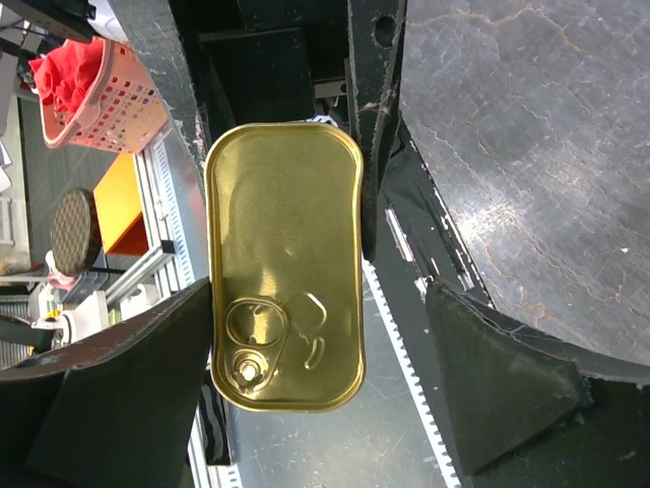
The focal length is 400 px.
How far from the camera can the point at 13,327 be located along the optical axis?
0.805 metres

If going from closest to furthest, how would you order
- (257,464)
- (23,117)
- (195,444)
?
(257,464) < (195,444) < (23,117)

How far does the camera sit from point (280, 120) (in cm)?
18.9

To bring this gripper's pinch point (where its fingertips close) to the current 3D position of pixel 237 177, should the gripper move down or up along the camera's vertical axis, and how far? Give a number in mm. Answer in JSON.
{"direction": "up", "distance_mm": 40}

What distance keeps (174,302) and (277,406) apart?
0.052 m

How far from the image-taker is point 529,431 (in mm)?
75

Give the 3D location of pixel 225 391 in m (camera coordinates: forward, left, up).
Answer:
(0.137, 0.034, -0.051)

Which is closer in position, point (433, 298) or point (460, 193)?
point (433, 298)

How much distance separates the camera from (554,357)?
0.077m

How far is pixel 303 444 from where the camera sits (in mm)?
546

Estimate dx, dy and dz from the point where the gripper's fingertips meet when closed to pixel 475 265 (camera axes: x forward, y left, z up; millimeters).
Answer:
(277, -165, -5)

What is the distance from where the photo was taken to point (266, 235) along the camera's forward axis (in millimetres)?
136

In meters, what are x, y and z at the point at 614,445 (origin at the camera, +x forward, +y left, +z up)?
(0.057, -0.042, -0.029)

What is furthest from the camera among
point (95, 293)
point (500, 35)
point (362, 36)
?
point (95, 293)

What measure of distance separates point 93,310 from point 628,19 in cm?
100.3

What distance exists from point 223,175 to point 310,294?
0.051m

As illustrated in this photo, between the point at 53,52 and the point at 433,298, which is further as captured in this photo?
the point at 53,52

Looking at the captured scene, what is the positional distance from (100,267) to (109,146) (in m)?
0.904

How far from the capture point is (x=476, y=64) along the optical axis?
0.445m

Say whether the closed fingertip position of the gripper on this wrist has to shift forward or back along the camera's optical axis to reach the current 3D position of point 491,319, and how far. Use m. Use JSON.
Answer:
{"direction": "back", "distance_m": 0.048}

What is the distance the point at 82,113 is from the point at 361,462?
29.21 inches

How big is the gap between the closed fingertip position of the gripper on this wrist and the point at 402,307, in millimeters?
341

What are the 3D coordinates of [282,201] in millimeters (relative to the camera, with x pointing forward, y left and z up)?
(136, 14, 15)

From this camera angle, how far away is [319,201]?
0.135m

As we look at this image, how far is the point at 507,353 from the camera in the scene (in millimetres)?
84

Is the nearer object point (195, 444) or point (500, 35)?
point (500, 35)

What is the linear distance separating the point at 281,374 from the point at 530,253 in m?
0.343
